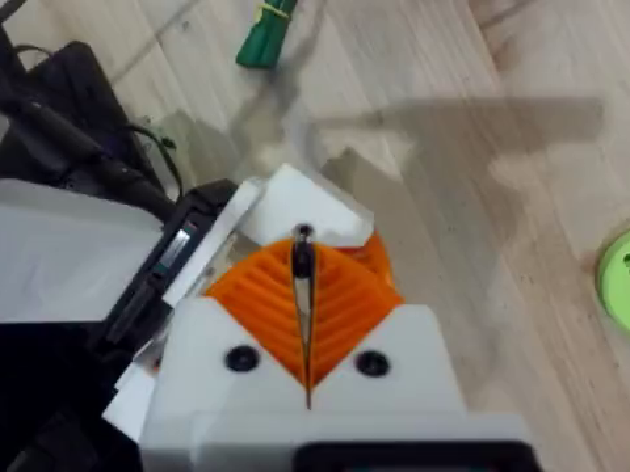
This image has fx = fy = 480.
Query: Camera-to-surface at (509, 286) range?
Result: Its depth is about 0.385 m.
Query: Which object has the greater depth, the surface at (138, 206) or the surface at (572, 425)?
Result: The surface at (572, 425) is the more distant one.
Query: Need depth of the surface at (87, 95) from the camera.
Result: About 0.409 m.
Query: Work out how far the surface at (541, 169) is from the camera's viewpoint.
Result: It's 0.360 m away.
